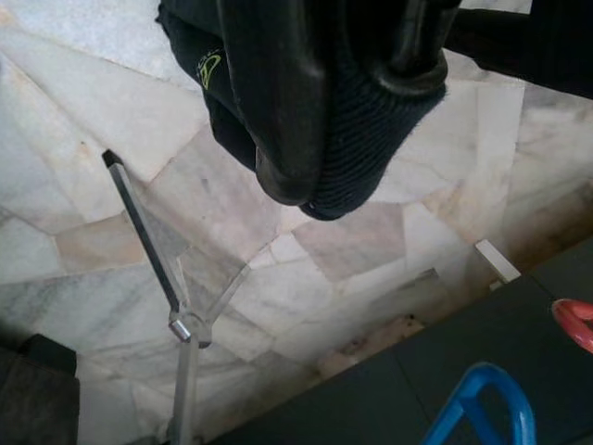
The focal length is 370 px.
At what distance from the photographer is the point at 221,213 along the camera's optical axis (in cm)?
86.6

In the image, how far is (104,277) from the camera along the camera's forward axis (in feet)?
2.934

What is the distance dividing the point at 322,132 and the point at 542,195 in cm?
124.1

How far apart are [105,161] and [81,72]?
0.161m

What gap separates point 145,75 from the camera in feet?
2.149

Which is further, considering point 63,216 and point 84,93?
point 63,216

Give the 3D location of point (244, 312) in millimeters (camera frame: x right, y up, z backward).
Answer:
(-156, -241, -1088)

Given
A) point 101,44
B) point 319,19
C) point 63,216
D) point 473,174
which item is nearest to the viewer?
point 319,19

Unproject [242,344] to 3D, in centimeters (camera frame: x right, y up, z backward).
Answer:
(-17.5, -36.0, -117.5)

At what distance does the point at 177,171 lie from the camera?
0.777 metres

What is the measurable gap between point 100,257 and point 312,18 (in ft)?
3.023

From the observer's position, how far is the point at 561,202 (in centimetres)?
112.2

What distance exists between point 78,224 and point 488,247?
1.076 m

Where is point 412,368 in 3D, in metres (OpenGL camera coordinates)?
(0.274, -0.330, -0.888)

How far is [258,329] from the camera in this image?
1149mm

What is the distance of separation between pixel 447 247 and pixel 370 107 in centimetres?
115.1

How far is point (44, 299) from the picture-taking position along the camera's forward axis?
0.892 meters

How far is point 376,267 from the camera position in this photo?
1104 mm

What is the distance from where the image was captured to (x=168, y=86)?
2.214 feet

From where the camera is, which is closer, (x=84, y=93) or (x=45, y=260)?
(x=84, y=93)

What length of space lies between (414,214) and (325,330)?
49.1 centimetres

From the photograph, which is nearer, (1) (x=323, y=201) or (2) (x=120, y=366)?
(1) (x=323, y=201)

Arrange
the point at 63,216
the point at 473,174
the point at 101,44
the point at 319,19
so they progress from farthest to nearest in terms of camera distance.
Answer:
the point at 473,174 > the point at 63,216 > the point at 101,44 > the point at 319,19
